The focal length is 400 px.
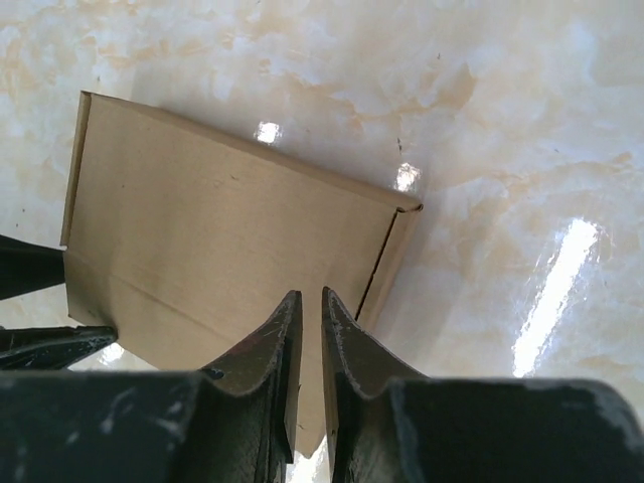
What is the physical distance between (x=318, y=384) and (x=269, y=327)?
0.090 meters

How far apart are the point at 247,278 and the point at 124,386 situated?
154mm

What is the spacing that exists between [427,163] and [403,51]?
5.7 centimetres

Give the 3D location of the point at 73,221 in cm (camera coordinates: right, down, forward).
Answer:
(-14.1, -1.3, 22.2)

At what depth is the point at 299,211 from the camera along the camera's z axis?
0.171 metres

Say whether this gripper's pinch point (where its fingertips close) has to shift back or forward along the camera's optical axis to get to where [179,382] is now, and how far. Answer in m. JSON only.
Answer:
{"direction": "back", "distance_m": 0.116}

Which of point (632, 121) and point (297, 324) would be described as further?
point (632, 121)

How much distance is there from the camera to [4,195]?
0.318 m

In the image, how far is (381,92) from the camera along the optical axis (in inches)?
8.00

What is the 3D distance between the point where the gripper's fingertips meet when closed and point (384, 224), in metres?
0.041

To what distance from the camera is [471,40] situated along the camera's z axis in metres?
0.186

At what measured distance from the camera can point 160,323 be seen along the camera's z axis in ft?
0.698

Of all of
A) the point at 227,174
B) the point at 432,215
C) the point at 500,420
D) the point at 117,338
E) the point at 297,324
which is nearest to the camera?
the point at 500,420

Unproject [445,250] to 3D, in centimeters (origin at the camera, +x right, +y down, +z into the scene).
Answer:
(6.3, 0.3, 20.3)

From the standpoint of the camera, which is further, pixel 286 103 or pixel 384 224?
pixel 286 103

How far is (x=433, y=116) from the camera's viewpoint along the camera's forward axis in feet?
0.643

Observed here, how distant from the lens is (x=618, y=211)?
17.4cm

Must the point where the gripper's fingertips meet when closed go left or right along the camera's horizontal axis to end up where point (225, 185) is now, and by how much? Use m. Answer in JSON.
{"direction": "left", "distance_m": 0.041}

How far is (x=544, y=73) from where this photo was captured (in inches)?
6.97

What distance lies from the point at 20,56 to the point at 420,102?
0.971ft

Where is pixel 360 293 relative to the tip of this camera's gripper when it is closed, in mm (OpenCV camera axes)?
(20, 0, 17)

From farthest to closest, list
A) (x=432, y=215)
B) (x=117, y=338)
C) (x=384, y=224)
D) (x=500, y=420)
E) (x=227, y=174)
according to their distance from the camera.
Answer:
(x=117, y=338), (x=432, y=215), (x=227, y=174), (x=384, y=224), (x=500, y=420)

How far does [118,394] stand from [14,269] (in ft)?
0.838

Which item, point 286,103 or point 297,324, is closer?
point 297,324

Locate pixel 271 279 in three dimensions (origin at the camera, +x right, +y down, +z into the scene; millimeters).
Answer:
(-23, 16, 181)

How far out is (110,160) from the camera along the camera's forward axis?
0.671 feet

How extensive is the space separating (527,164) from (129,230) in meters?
0.203
